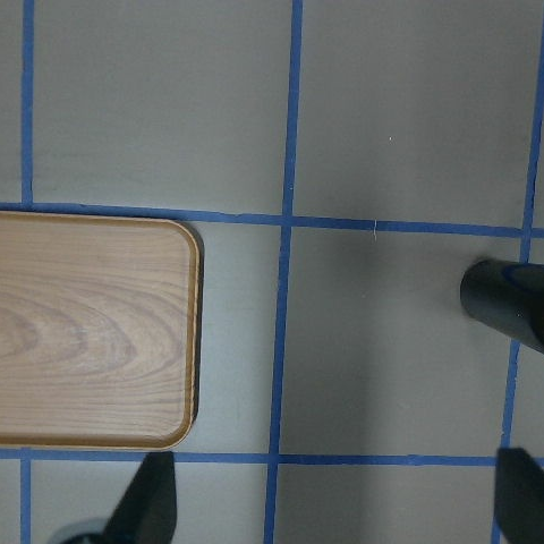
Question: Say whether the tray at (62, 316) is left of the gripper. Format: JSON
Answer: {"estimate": true}

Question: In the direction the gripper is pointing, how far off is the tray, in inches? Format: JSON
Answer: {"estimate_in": 13.4}

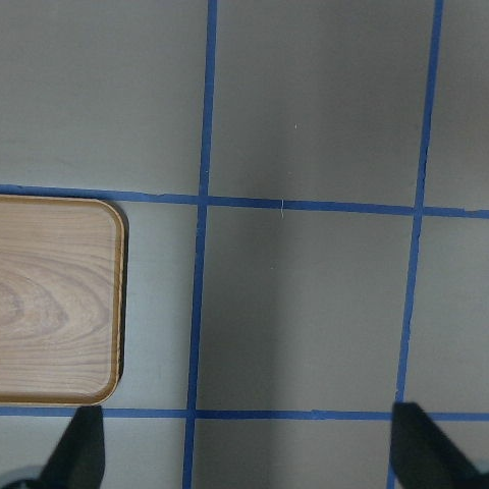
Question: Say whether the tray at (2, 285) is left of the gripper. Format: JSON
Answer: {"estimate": true}

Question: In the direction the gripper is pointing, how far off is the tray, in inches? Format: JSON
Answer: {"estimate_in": 13.4}

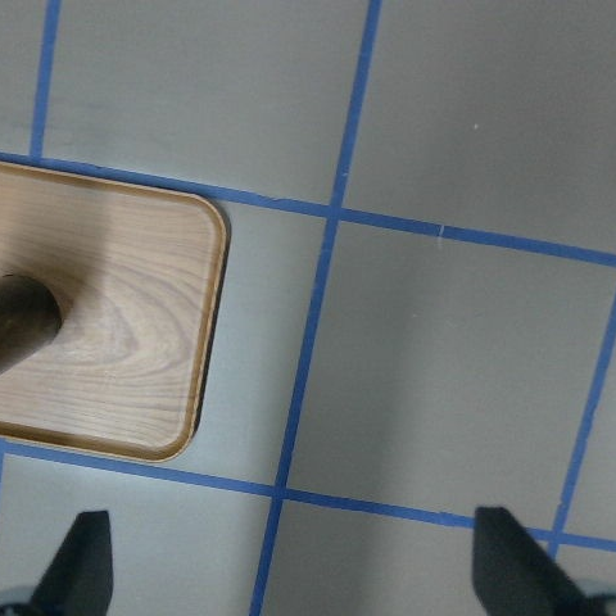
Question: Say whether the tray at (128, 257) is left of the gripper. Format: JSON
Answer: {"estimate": true}

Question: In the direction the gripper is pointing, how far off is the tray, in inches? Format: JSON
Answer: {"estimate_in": 13.1}

